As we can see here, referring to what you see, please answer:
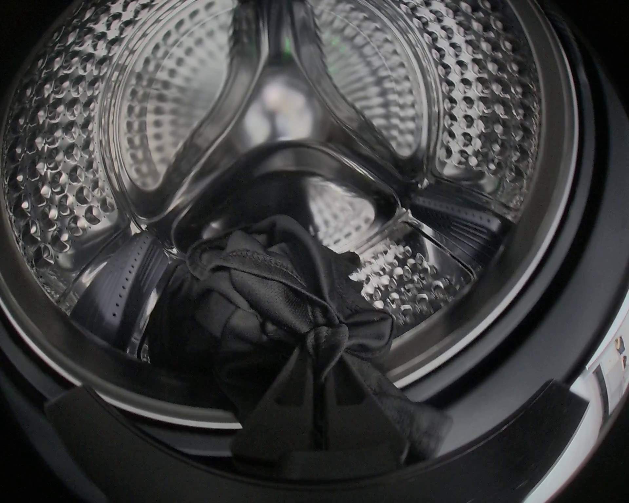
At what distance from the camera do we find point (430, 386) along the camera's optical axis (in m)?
0.076

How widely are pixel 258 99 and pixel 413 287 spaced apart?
293 millimetres

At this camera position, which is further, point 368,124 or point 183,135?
point 368,124

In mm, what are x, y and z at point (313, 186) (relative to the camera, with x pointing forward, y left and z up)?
(226, 1, 89)

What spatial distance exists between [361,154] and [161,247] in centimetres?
30.5

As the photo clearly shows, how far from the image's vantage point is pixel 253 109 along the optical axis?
137mm

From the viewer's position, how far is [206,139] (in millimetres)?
147

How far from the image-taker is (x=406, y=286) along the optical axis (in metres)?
0.219

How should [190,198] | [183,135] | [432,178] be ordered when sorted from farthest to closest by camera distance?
[432,178] > [190,198] > [183,135]

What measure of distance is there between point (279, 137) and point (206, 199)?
4.75 inches

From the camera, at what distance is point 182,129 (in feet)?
0.448

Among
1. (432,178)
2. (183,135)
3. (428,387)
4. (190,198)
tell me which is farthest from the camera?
(432,178)

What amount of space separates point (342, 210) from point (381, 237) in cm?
9.0

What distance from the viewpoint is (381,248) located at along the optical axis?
0.937 feet

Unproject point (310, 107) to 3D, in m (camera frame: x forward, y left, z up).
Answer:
(0.151, 0.004, 0.155)

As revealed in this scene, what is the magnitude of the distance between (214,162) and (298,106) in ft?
0.368

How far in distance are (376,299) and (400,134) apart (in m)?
0.257

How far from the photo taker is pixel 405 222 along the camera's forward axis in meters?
0.280

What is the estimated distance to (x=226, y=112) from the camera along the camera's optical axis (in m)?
0.134

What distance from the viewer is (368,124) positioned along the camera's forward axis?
188 mm

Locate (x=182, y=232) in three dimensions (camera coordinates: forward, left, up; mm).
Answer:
(210, 191, 27)

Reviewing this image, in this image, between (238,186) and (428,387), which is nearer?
(428,387)

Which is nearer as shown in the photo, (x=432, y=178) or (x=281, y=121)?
(x=281, y=121)
